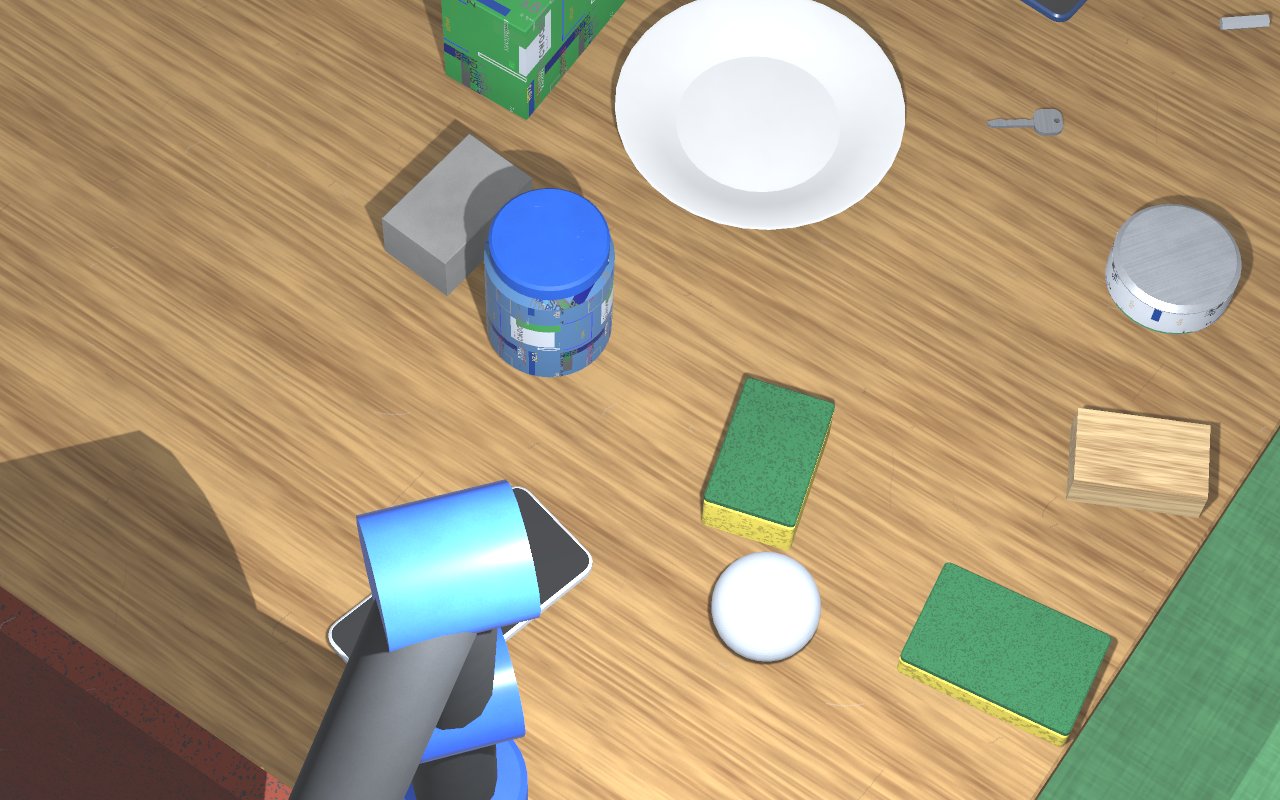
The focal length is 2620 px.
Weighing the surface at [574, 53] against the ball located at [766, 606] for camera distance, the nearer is the ball located at [766, 606].
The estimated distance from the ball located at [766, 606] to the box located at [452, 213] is 1 ft.
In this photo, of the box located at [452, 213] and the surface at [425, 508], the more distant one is the box located at [452, 213].
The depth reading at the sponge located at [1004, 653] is 5 ft.
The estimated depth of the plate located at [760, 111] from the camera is 6 ft.
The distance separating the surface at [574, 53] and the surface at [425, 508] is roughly 2 ft.
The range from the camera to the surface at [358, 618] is 5 ft.
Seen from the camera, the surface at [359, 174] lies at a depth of 6 ft.
